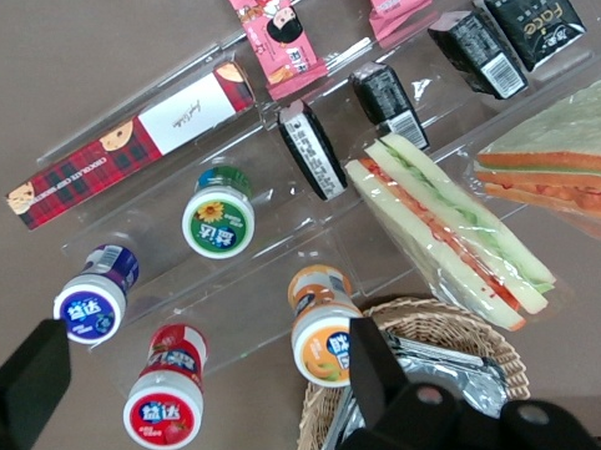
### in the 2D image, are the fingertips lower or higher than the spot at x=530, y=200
Lower

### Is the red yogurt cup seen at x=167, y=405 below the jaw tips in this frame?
Yes

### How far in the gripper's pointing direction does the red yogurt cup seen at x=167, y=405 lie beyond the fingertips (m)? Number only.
0.157

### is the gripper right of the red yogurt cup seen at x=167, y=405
Yes

